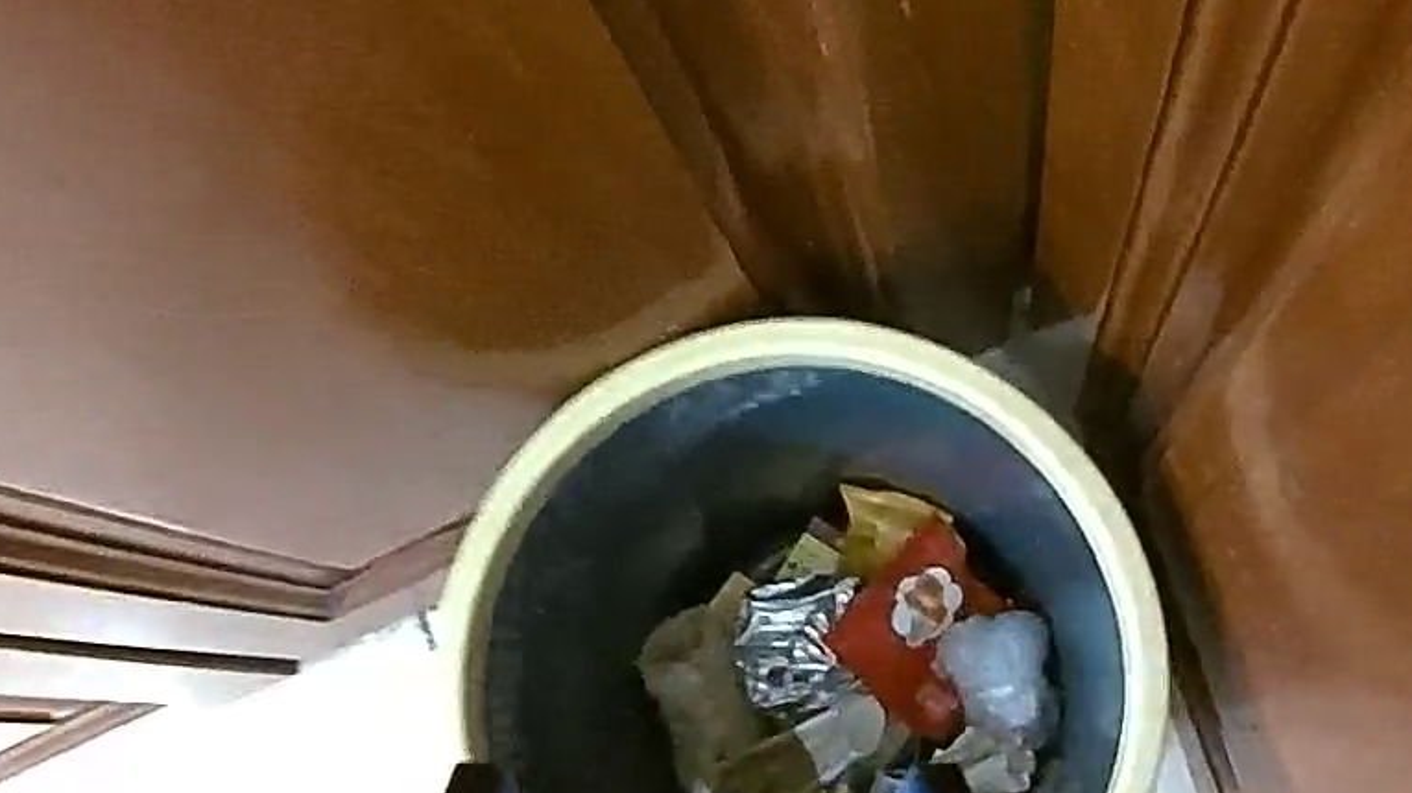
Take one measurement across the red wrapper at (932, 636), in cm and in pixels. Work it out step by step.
Actual size ≈ 7.1 cm
Edge pixels: (875, 694), (985, 584)
Size in pixels = √((985 - 875)² + (694 - 584)²) = 156 px
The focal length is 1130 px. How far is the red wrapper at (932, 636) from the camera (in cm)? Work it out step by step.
Distance = focal length · actual size / size in pixels = 1130 · 7.1 / 156 = 51.4 cm
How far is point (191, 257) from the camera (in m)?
0.23
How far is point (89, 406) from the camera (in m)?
0.27
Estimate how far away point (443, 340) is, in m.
0.32
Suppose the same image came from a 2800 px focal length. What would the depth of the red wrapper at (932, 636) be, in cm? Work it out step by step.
Distance = focal length · actual size / size in pixels = 2800 · 7.1 / 156 = 127.4 cm
